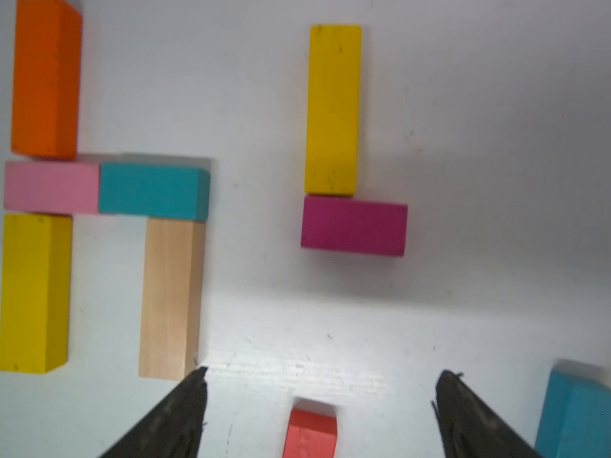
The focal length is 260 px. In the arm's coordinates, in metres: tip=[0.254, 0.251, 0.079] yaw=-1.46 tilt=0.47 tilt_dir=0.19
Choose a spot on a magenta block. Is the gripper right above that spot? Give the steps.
Magenta block: pixel (344, 225)
Spot straight below the gripper: (327, 322)
Offset right in the image ~ 0.009 m
Offset up in the image ~ 0.057 m
Image right, in the arm's axes = (cos(yaw), sin(yaw)) = (cos(-1.46), sin(-1.46)) = (0.111, -0.994)
Image up, in the arm's axes = (-sin(yaw), cos(yaw)) = (0.994, 0.111)
Move = offset right * image right + offset up * image up = 0.009 * (0.111, -0.994) + 0.057 * (0.994, 0.111) = (0.058, -0.003) m
Target = tip + move = (0.254, 0.251) + (0.058, -0.003) = (0.312, 0.248) m
Length of the move = sqrt(0.058**2 + (-0.003)**2) = 0.058 m
Lined up (within 0.02 m)? 0.058 >= 0.02, so no
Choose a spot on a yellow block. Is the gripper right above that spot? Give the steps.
Yellow block: pixel (35, 234)
Spot straight below the gripper: (327, 322)
Offset right in the image ~ -0.180 m
Offset up in the image ~ 0.051 m
Image right, in the arm's axes = (cos(yaw), sin(yaw)) = (cos(-1.46), sin(-1.46)) = (0.111, -0.994)
Image up, in the arm's axes = (-sin(yaw), cos(yaw)) = (0.994, 0.111)
Move = offset right * image right + offset up * image up = -0.180 * (0.111, -0.994) + 0.051 * (0.994, 0.111) = (0.031, 0.185) m
Target = tip + move = (0.254, 0.251) + (0.031, 0.185) = (0.285, 0.436) m
Length of the move = sqrt(0.031**2 + 0.185**2) = 0.188 m
Lined up (within 0.02 m)? 0.188 >= 0.02, so no
